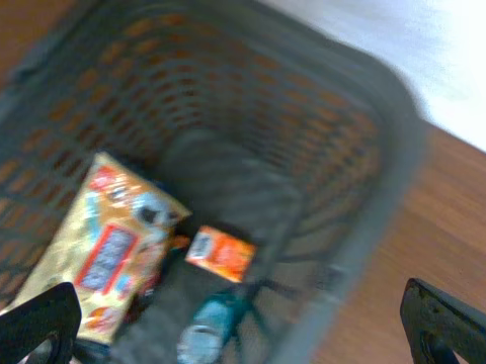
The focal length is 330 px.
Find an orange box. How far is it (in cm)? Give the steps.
Location: (220, 253)
Opposite edges: (193, 241), (248, 265)
Apparent size = √((248 - 193)² + (265 - 241)²) = 60 px
Real size ≈ 7.8 cm
Distance from the camera = focal length · real size / apparent size = 330 · 7.8 / 60 = 42.9 cm
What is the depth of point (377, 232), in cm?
21.0
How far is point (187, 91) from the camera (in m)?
0.416
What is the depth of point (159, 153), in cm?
48.1
